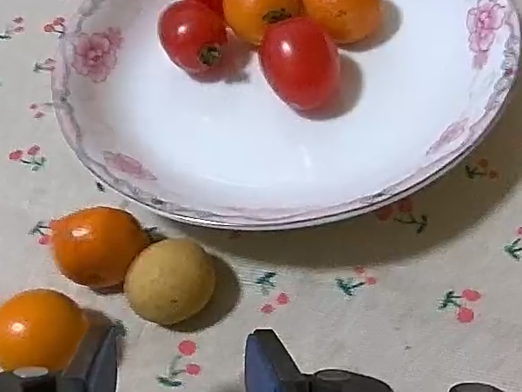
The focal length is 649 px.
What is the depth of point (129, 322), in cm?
23.1
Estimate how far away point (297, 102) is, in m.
0.24
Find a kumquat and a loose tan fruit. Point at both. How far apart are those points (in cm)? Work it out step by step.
Kumquat: pixel (38, 328), depth: about 20.7 cm
Loose tan fruit: pixel (170, 281), depth: about 21.0 cm
Difference across the image: about 4.7 cm
Depth difference = 21.0 - 20.7 = 0.3 cm
Straight-line distance = sqrt(difference across the image^2 + depth difference^2) = sqrt(4.7^2 + 0.3^2) = 4.7 cm
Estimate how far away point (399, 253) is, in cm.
21.5
